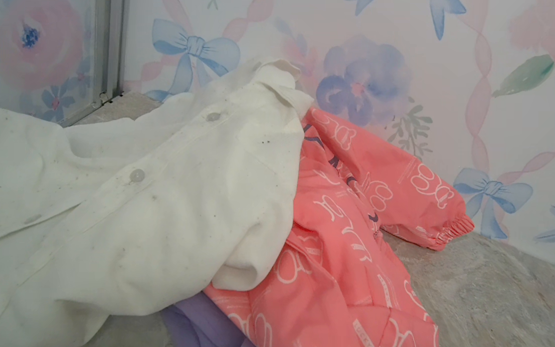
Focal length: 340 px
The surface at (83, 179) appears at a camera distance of 33 cm.
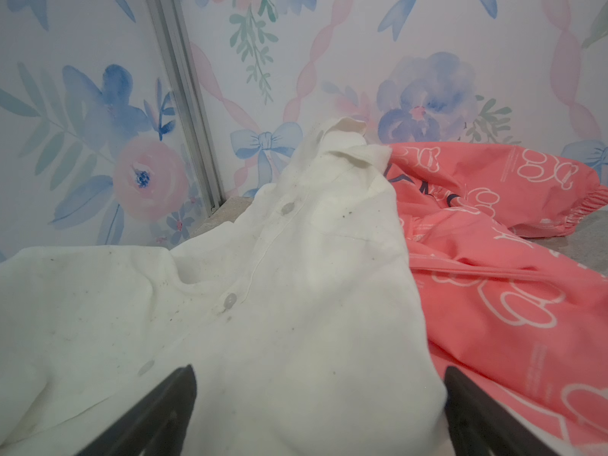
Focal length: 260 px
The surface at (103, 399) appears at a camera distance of 20 cm.
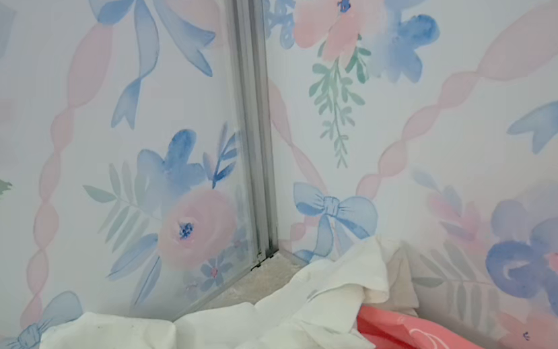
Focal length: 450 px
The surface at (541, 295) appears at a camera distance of 49 cm.
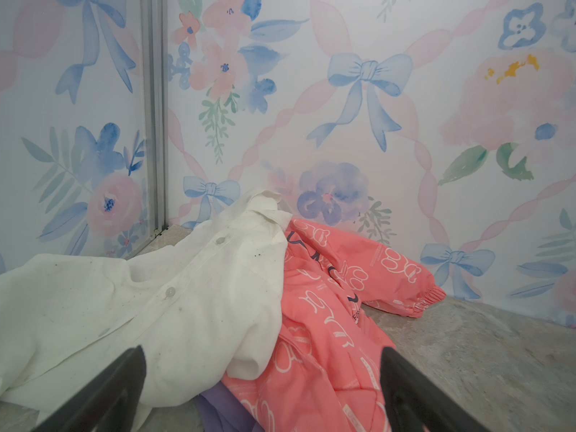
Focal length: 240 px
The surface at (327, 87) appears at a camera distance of 48 cm.
